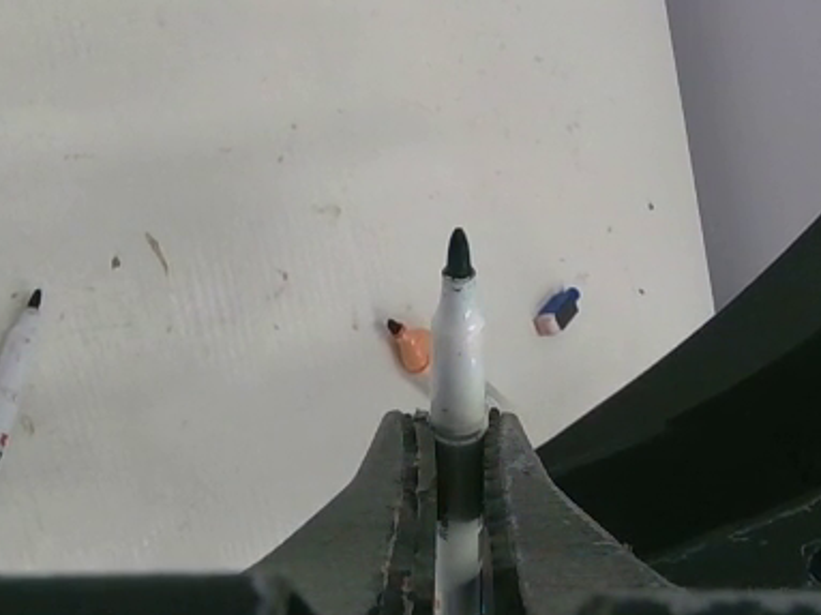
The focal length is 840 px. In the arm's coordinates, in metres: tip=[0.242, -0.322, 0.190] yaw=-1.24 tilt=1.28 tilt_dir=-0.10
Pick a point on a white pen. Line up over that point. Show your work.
White pen: pixel (455, 373)
Where the gripper would land: (11, 447)
Offset right in the picture: about -0.023 m, after correcting for the viewing angle (in raw pixels, the point is right of the landing spot)
Offset up in the picture: about 0.007 m
Picture right, in the arm's axes = (cos(yaw), sin(yaw)) = (cos(-1.24), sin(-1.24)) = (0.325, -0.946)
Picture up, in the arm's axes = (-sin(yaw), cos(yaw)) = (0.946, 0.325)
Move = offset right * picture right + offset up * picture up = -0.023 * (0.325, -0.946) + 0.007 * (0.946, 0.325) = (-0.001, 0.024) m
New position = tip + move = (0.242, -0.322) + (-0.001, 0.024) = (0.241, -0.298) m
Length of the move = sqrt((-0.001)^2 + 0.024^2) = 0.024 m
Lined up before moving (within 0.02 m)? 0.024 >= 0.02, so no
